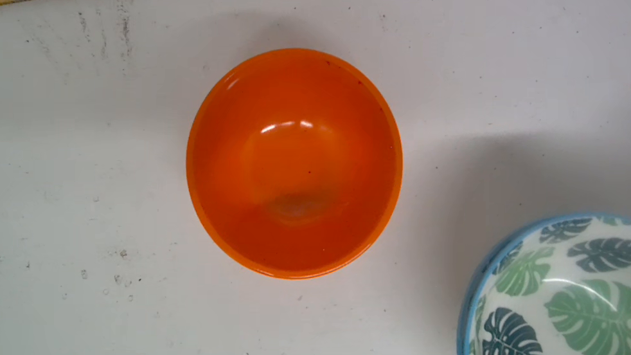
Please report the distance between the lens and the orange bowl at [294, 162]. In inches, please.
10.6
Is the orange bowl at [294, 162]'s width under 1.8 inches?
No.
